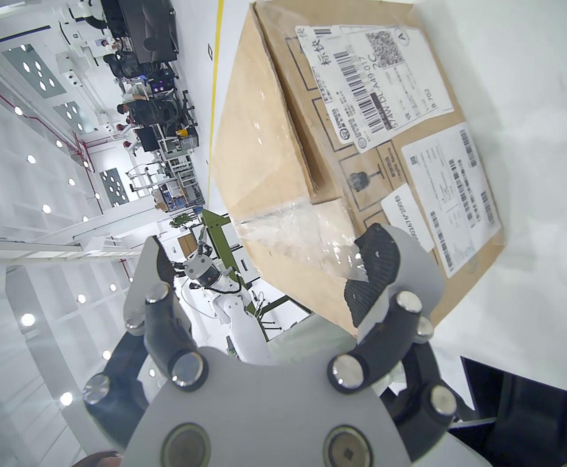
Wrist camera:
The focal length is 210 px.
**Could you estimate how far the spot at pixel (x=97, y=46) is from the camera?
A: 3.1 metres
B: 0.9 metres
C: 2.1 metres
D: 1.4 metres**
A

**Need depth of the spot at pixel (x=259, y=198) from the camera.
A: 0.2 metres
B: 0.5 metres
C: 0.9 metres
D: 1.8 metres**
A

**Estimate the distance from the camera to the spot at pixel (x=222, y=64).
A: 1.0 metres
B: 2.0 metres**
B

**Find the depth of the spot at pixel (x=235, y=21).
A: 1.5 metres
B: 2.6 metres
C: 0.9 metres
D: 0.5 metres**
A

